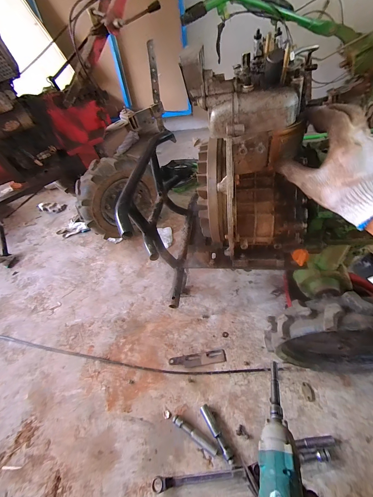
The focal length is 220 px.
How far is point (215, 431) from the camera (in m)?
0.56
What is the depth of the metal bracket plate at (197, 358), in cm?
67.8
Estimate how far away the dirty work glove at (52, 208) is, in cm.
110.5
